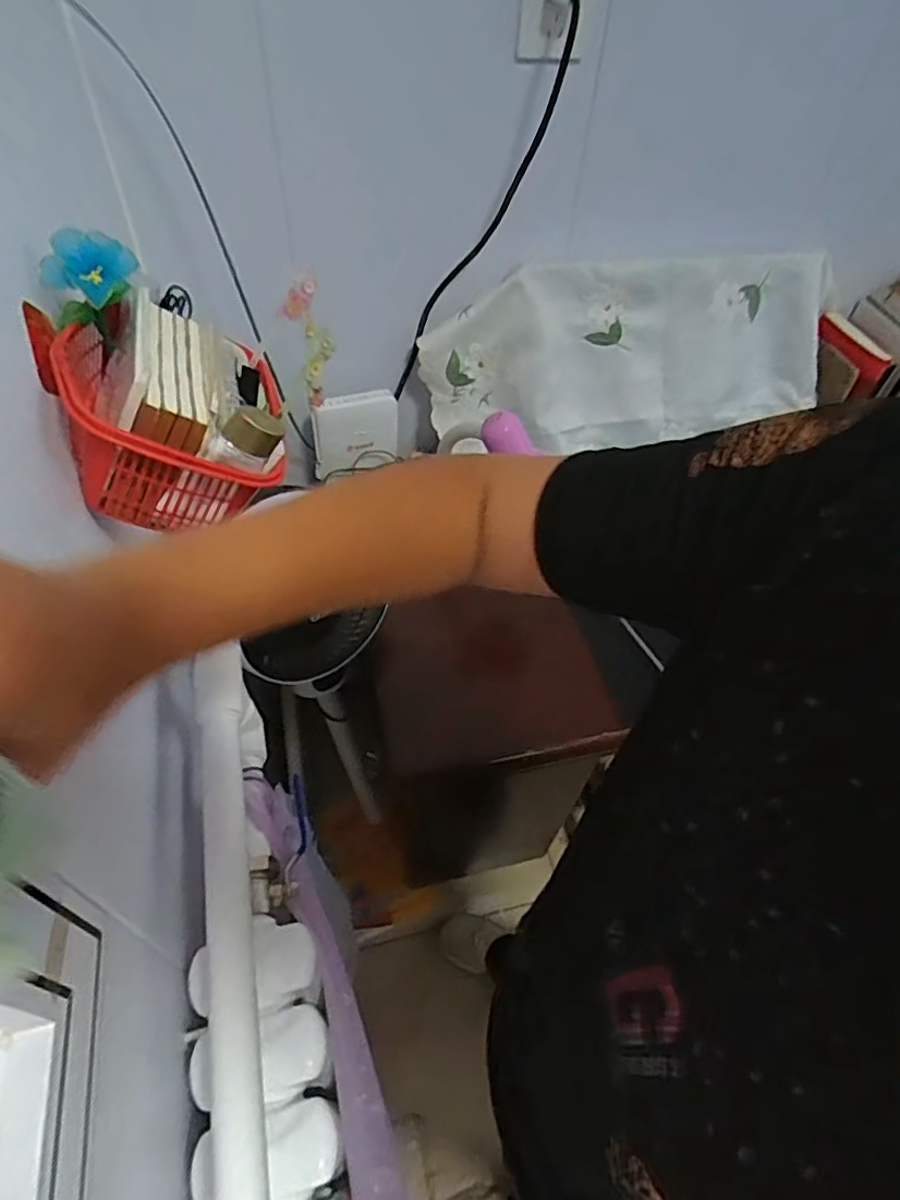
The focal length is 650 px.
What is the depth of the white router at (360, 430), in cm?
104.5
